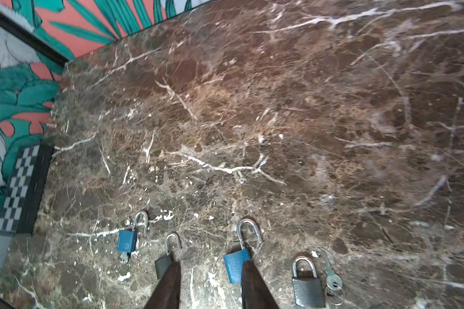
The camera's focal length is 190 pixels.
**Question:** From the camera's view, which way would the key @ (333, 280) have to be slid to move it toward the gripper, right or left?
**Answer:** left

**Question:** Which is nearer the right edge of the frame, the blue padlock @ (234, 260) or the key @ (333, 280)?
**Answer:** the key

